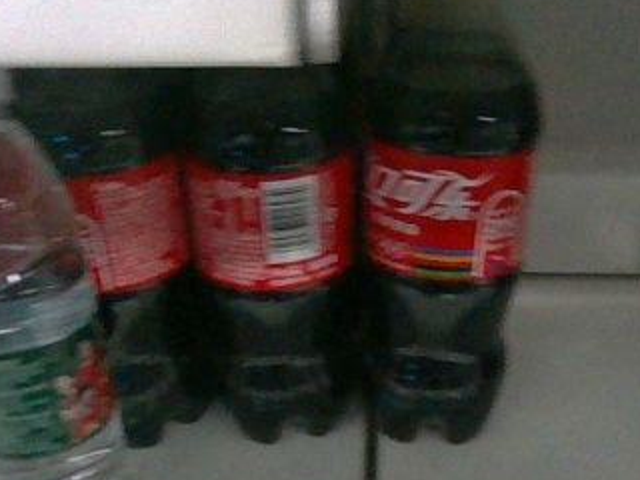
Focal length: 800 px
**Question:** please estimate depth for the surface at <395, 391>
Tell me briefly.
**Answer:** 39.4 centimetres.

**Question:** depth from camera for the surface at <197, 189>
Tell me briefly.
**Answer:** About 36.0 centimetres from the camera.

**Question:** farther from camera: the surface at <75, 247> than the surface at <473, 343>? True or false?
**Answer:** false

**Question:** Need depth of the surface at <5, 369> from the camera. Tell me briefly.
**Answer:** About 30.6 centimetres from the camera.

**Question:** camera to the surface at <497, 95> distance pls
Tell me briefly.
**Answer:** Somewhere near 33.9 centimetres.

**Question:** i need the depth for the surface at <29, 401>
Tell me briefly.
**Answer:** Close to 31.5 centimetres.

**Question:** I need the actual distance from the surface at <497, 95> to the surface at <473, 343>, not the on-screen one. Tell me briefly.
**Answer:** Close to 12.1 centimetres.

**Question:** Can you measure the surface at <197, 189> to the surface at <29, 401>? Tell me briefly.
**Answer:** About 11.5 centimetres, straight-line.

